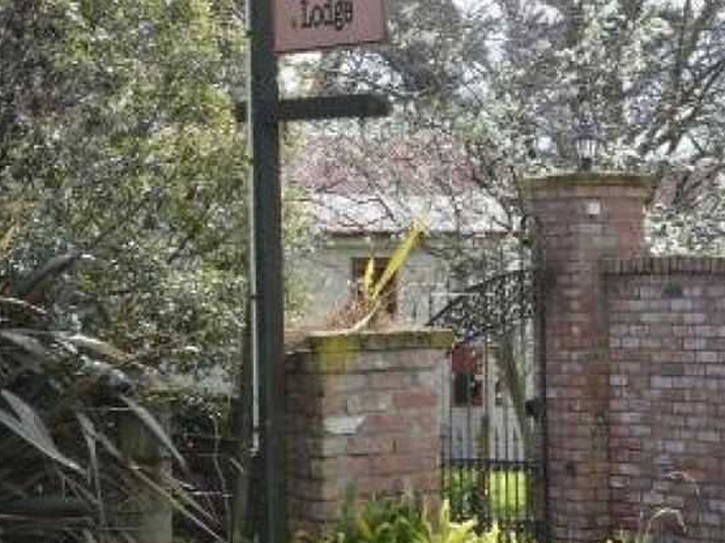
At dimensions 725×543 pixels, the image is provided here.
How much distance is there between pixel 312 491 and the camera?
18.1 feet

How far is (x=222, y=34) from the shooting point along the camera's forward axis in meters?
7.68

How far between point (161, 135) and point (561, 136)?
7751 millimetres

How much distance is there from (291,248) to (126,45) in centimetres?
225

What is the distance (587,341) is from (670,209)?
4.44m

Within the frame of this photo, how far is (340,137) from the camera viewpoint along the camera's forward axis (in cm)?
1425

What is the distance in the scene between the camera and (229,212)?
24.3ft

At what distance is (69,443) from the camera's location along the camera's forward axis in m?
4.79

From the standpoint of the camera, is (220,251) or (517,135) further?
(517,135)

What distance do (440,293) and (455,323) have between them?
170cm

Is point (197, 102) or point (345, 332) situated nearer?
point (345, 332)

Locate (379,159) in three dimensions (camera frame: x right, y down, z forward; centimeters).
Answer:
(14, -95, 1419)

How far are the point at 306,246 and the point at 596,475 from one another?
236 centimetres

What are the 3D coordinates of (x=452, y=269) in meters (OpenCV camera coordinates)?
(0.70, -0.01, 12.90)

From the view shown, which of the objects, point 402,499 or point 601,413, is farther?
point 601,413

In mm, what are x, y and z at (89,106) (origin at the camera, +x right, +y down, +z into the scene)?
(-1028, -623, 6322)

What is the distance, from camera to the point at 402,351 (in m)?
5.64

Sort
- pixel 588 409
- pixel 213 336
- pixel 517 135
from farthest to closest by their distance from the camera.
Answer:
pixel 517 135 → pixel 588 409 → pixel 213 336

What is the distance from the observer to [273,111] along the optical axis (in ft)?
18.5

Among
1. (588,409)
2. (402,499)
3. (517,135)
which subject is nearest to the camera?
(402,499)

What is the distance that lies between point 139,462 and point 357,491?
0.88m

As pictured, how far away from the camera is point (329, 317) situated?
5.95 m

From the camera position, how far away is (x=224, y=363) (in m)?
7.06
